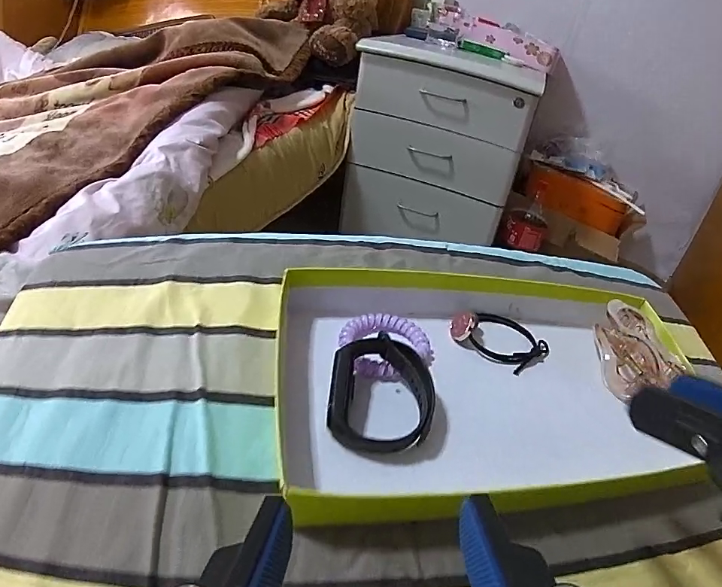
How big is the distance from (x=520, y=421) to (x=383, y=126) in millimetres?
897

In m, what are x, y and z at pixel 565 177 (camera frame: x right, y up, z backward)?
(0.541, 0.335, -1.145)

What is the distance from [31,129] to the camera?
78.1cm

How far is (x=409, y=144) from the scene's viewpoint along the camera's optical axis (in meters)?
1.02

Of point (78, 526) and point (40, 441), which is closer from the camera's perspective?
point (78, 526)

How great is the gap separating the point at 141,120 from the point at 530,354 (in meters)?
0.73

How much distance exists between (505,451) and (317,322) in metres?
0.14

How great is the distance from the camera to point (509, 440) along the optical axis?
238 millimetres

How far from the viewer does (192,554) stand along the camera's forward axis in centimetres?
16.8

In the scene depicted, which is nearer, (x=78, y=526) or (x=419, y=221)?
(x=78, y=526)

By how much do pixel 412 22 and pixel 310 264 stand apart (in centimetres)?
115.9

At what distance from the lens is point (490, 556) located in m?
0.08

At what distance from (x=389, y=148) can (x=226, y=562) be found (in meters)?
1.05

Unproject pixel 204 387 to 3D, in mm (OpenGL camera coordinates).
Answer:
(-87, -49, -240)

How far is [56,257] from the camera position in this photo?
1.074 ft

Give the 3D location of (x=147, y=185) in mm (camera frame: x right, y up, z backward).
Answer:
(-275, 151, -550)

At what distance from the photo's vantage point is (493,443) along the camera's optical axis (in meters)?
0.23

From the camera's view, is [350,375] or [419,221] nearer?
[350,375]

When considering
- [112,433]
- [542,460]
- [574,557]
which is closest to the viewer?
[574,557]

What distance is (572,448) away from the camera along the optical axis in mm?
238

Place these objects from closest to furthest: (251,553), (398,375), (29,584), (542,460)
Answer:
(251,553), (29,584), (542,460), (398,375)

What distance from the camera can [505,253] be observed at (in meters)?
0.40

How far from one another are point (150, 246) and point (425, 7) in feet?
3.98
